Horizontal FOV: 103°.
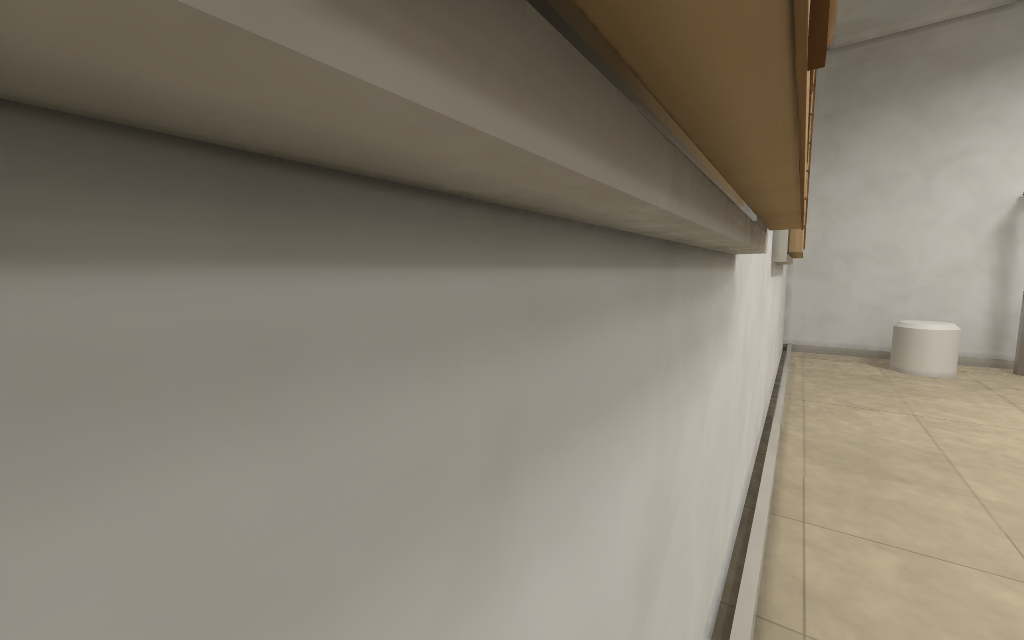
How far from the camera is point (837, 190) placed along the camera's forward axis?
451.0 centimetres

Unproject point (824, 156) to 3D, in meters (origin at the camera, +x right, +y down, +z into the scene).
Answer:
(3.443, -1.801, 4.544)

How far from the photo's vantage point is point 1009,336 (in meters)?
3.899

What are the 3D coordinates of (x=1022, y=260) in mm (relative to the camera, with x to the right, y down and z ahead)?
(4711, -549, 3806)

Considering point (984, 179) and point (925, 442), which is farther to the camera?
point (984, 179)

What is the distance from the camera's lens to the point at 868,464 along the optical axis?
2.039 meters

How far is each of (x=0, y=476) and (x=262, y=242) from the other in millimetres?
81

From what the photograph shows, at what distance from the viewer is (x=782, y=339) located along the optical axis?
4.706 meters

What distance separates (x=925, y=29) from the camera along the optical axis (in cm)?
401.0

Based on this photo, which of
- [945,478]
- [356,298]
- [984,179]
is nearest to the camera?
[356,298]

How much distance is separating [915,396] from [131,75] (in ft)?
14.364

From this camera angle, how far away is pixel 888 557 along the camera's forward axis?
1.383m

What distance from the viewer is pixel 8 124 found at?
0.298ft

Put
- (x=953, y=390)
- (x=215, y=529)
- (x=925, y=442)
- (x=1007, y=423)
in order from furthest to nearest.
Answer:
(x=953, y=390)
(x=1007, y=423)
(x=925, y=442)
(x=215, y=529)

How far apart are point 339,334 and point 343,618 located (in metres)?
0.116

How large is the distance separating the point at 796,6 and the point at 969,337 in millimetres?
5893

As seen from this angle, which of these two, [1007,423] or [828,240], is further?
[828,240]

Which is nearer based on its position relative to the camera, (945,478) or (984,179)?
(945,478)

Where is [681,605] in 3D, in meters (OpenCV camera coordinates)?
(0.303, 0.511, 0.738)

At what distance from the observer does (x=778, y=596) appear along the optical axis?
1.225 m

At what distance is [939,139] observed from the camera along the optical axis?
4.031 meters

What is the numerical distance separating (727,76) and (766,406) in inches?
119.22

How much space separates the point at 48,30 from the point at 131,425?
9.1 cm
